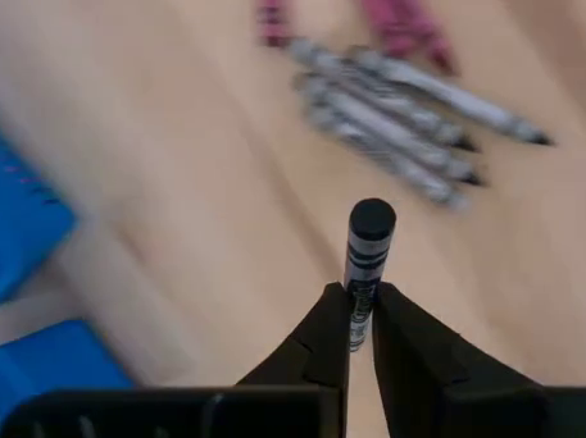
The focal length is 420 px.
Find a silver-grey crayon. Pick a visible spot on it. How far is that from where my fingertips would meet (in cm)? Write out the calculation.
Where the fingertips would meet: at (365, 298), depth ≈ 10.9 cm
Silver-grey crayon: at (326, 118), depth ≈ 17.9 cm
Forward = object depth - fingertip depth = 17.9 - 10.9 = 7.0 cm
Right of the fingertips ≈ -1.0 cm
Down from the fingertips ≈ -6.5 cm
Total distance = sqrt(forward^2 + right^2 + down^2) = sqrt(7.0^2 + (-1.0)^2 + (-6.5)^2) = 9.6 cm
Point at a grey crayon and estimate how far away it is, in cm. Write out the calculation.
Pixel: (386, 67)
Opposite edges: (352, 51), (551, 142)
Size in the image = sqrt((551 - 352)^2 + (142 - 51)^2) = 219 px
Actual size ≈ 9.2 cm
Distance from the camera = focal length * actual size / size in the image = 420 * 9.2 / 219 = 17.6 cm
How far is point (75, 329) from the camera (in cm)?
22.3
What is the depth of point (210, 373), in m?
0.231
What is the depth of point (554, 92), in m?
0.169
